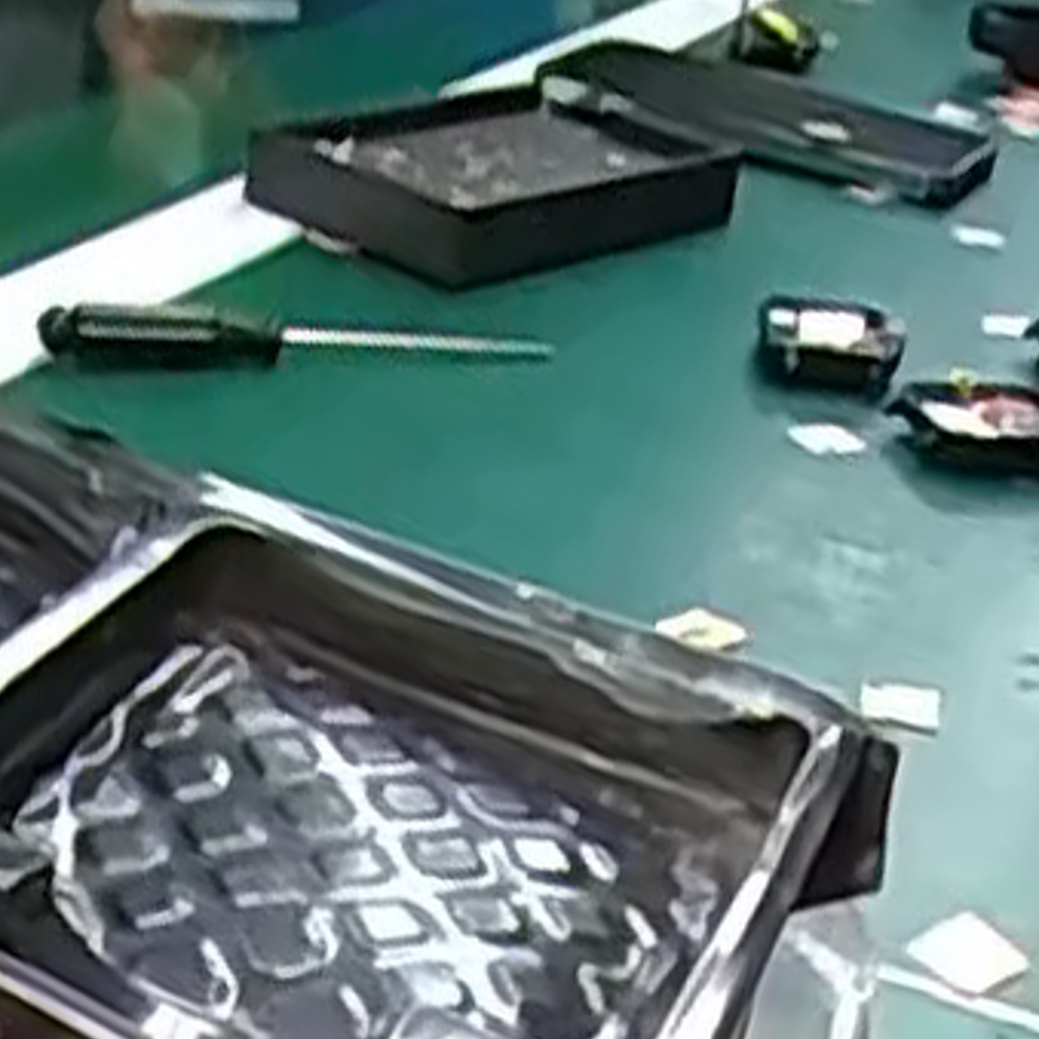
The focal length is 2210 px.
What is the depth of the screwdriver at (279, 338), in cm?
56.9
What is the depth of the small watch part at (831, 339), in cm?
61.3
